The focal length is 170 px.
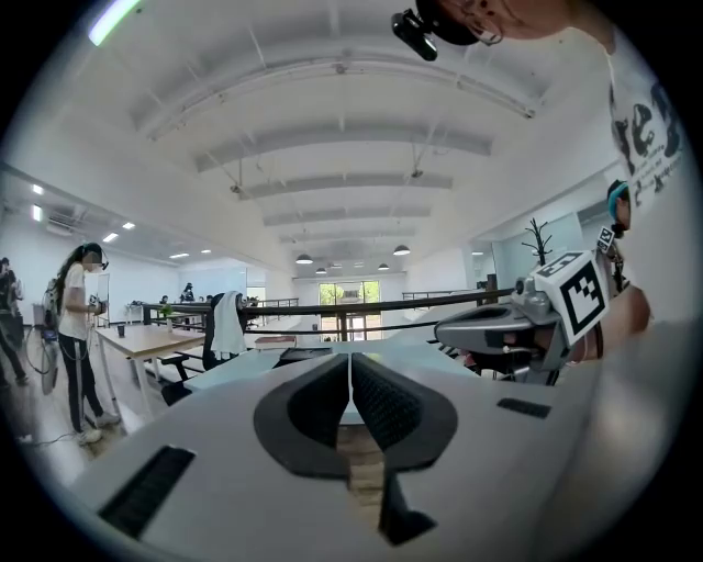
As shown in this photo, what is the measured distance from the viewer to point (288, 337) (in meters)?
1.18

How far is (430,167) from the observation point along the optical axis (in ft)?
10.04

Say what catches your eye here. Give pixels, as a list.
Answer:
- box [299,355]

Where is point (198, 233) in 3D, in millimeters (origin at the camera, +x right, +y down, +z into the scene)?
(-3042, -924, 2567)

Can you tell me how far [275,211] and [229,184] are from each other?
5.696 ft

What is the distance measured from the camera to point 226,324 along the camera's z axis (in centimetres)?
115.6

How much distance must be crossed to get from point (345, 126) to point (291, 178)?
1.80 meters

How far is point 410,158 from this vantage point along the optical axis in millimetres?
2872

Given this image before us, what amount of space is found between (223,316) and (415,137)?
3596 mm

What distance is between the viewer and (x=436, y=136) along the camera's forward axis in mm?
2138

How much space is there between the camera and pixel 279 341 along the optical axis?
1.10 metres

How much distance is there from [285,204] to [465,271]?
5.41 metres

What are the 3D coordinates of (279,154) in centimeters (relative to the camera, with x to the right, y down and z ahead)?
(-134.8, -239.5, 258.1)

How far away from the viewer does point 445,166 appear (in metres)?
2.96

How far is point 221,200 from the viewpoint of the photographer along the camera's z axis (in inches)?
122.38

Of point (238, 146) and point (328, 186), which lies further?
point (328, 186)

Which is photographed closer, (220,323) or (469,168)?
(220,323)

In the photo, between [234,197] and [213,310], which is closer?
[213,310]
